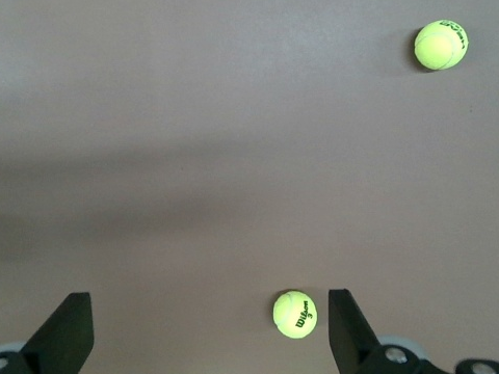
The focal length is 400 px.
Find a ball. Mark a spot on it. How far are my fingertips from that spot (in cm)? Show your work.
Where the fingertips would meet: at (211, 296), depth: about 16.4 cm
Ball: at (295, 313), depth: about 59.9 cm
Forward = object depth - fingertip depth = 59.9 - 16.4 = 43.5 cm
Right of the fingertips: about 9.8 cm
Down from the fingertips: about 18.4 cm
Distance = sqrt(forward^2 + right^2 + down^2) = sqrt(43.5^2 + 9.8^2 + 18.4^2) = 48.2 cm
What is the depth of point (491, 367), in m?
0.10
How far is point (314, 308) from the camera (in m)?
0.62
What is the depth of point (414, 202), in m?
0.63
